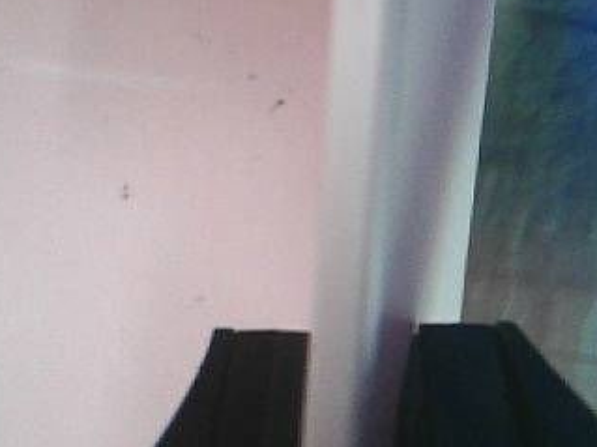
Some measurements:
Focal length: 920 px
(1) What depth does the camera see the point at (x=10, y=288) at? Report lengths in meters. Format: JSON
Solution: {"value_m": 0.203}
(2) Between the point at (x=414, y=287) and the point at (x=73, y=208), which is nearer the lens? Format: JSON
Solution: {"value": "point at (x=414, y=287)"}
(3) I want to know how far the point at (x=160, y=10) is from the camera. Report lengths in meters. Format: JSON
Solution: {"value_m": 0.189}
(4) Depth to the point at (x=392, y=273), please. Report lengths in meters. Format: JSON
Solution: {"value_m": 0.103}
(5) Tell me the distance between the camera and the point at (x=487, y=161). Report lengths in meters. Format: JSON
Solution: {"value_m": 0.334}
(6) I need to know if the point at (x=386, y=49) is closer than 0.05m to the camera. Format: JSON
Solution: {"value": false}
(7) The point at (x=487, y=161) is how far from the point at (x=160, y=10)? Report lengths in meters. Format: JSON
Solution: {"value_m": 0.175}
